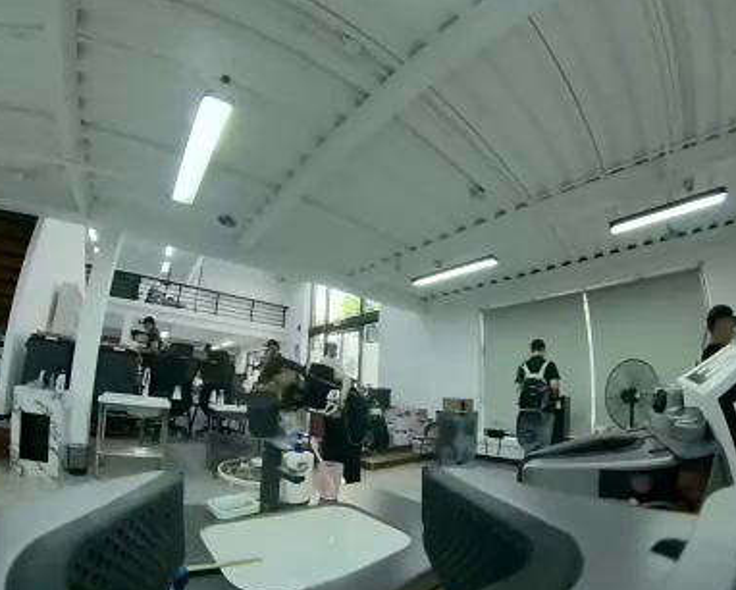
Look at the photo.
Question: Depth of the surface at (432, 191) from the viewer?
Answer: About 290 centimetres

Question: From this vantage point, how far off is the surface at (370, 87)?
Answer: About 181 centimetres

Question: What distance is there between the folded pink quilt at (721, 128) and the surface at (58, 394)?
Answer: No folded pink quilt in view

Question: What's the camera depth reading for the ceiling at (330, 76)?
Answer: About 170 centimetres

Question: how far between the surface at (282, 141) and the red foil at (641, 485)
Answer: Red foil not found

